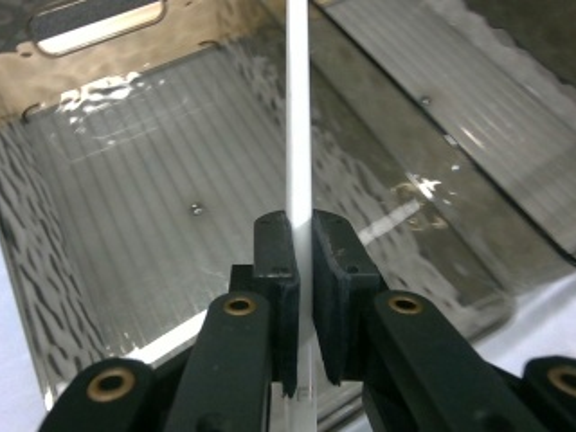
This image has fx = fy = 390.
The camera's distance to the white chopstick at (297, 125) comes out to 11.2 centimetres.
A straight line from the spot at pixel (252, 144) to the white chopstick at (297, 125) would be 14.6 centimetres long.
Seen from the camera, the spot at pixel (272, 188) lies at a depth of 24.1 centimetres.
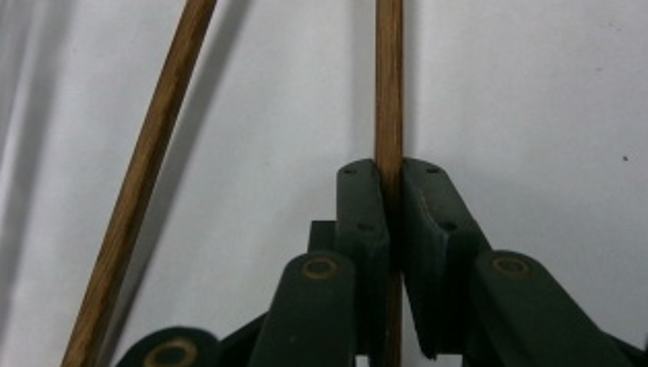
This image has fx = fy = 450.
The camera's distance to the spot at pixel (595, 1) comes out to 10.1 centimetres.
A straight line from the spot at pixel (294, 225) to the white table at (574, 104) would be 7.5 centimetres long.
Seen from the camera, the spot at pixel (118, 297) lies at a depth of 12.3 centimetres.
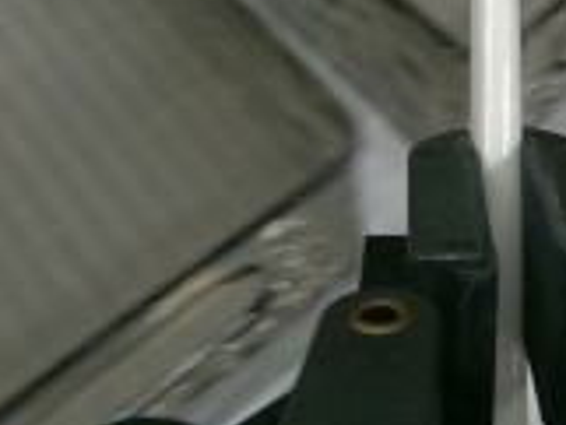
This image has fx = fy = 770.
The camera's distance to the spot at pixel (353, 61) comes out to 23.5 centimetres.
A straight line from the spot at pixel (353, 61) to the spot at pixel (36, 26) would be 11.7 centimetres long.
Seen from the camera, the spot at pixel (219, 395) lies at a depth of 22.7 centimetres.
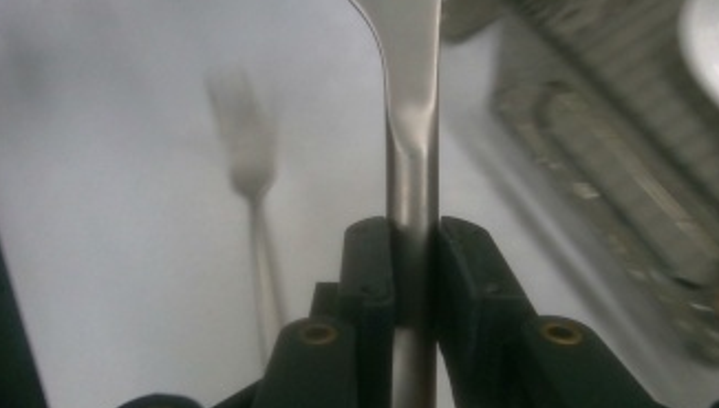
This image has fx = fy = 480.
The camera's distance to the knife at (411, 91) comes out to 8.7 centimetres.
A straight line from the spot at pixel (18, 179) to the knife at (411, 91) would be 25.9 centimetres long.
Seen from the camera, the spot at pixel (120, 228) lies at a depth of 24.2 centimetres.
